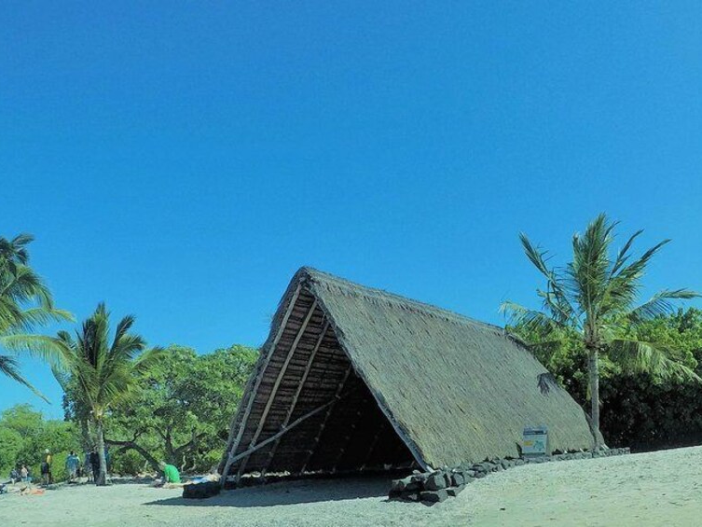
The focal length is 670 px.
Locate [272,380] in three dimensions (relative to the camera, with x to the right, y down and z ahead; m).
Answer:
(-1.52, 2.27, 13.04)

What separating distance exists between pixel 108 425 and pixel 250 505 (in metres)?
19.1

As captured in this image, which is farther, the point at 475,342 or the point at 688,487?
the point at 475,342

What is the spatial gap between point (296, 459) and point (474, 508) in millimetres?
7621

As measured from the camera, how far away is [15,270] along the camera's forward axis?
1670cm

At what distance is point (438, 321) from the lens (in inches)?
659

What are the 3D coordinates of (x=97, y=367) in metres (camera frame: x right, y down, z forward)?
(-8.08, 3.33, 21.32)

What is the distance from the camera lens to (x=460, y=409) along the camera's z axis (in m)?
12.9

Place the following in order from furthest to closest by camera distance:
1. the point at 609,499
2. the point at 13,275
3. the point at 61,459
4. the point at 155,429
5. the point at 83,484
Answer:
the point at 61,459
the point at 155,429
the point at 83,484
the point at 13,275
the point at 609,499

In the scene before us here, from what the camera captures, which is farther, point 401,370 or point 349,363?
point 349,363

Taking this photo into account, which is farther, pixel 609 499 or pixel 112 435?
pixel 112 435

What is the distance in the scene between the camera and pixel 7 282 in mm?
16619

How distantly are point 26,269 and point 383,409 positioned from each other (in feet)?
35.6

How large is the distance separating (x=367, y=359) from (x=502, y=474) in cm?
300

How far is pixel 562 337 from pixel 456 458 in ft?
40.9

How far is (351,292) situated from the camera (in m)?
13.4

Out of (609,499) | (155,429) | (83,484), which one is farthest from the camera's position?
(155,429)

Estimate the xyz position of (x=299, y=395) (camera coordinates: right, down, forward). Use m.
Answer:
(-1.09, 2.79, 14.23)

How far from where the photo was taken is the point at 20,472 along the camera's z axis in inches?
1242

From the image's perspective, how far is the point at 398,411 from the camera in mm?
10669

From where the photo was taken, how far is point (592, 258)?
18495 millimetres

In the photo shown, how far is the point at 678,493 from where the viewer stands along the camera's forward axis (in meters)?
7.79

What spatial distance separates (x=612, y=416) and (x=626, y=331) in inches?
146
